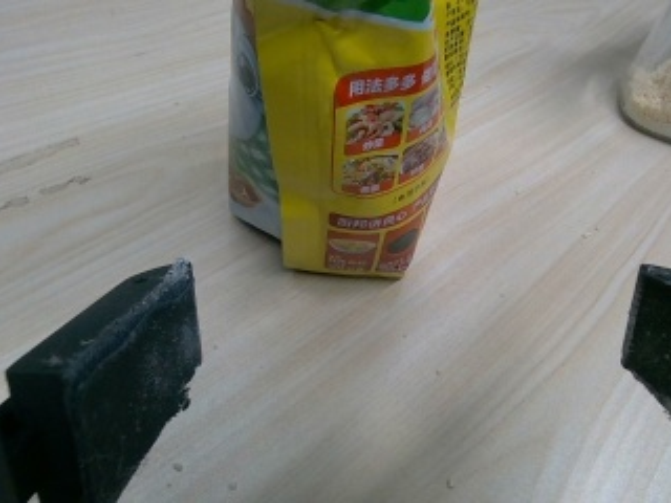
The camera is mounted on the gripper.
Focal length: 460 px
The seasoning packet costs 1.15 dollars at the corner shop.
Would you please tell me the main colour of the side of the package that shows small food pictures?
That side of the package is mainly yellow.
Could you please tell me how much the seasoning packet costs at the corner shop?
It costs 1.15 dollars.
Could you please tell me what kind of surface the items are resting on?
They are resting on a light surface with a wood-grain pattern.
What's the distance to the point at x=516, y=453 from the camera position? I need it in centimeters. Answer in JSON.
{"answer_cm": 14.0}
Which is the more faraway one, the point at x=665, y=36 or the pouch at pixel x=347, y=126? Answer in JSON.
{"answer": "point at x=665, y=36"}
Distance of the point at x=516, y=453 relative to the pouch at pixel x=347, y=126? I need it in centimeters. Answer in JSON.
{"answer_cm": 11.4}
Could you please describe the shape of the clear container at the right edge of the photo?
Rounded, like a jar
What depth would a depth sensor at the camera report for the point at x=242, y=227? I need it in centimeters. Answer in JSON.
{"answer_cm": 18.9}
